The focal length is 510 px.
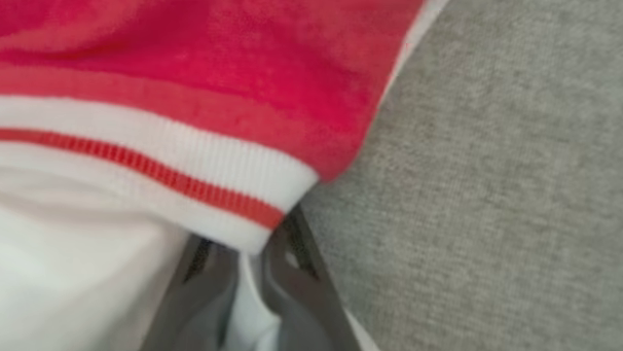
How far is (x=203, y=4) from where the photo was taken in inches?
3.28

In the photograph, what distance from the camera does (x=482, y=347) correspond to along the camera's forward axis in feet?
0.290

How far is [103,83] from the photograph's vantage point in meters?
0.081

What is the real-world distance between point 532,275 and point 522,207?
0.035 feet

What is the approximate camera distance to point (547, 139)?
0.091 metres

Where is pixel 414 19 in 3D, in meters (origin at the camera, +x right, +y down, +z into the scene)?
(0.017, -0.027, 0.087)

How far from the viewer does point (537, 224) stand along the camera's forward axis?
3.54 inches

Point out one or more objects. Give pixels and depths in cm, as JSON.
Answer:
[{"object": "garment", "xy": [97, 4], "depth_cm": 8.2}]

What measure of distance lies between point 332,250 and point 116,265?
0.037m

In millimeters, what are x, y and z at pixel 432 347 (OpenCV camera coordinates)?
(19, 27, 88)

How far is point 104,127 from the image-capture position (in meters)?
0.080

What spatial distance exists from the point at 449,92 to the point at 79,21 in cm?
6.6

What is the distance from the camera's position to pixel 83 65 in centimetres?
8.2

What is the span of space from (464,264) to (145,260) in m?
0.053

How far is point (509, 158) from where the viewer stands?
9.1 centimetres
